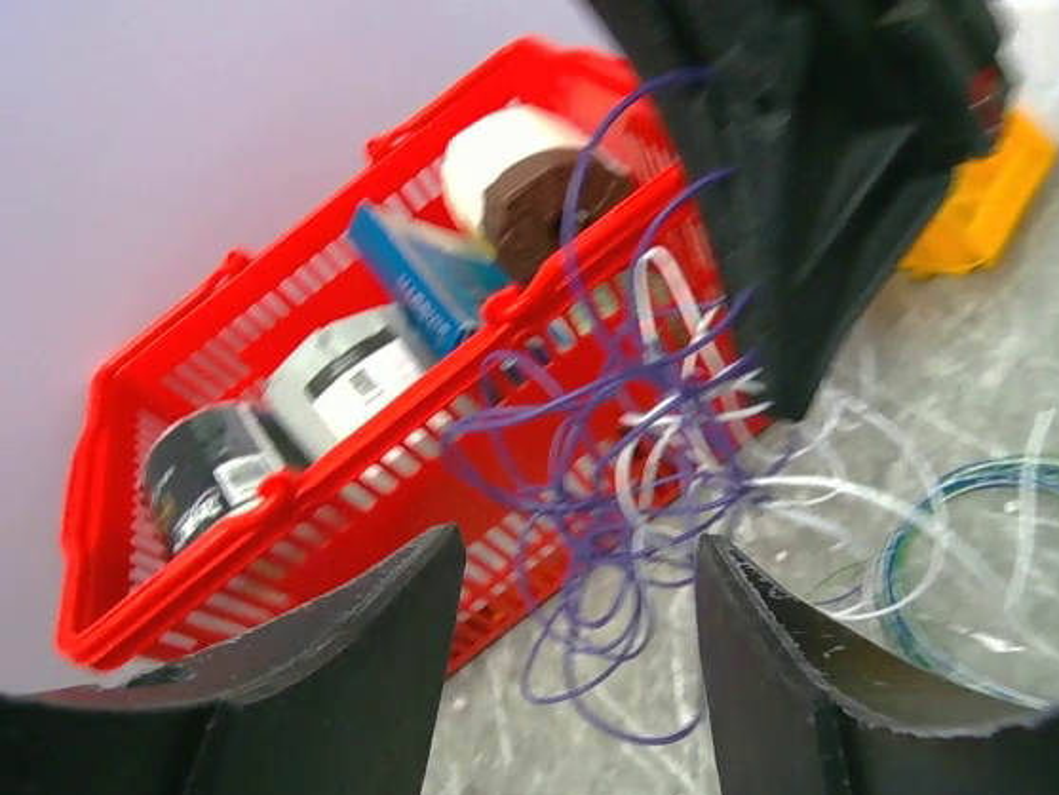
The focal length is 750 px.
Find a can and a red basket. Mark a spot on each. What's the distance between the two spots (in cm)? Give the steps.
Can: at (210, 465), depth ≈ 42.0 cm
Red basket: at (327, 522), depth ≈ 40.7 cm
Gap in the image plane ≈ 7.9 cm
Depth gap = 42.0 - 40.7 = 1.3 cm
Distance = √(gap in the image plane² + depth gap²) = √(7.9² + 1.3²) = 8.0 cm
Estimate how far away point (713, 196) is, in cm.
18.5
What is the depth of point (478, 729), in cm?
53.0
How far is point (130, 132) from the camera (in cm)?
56.5
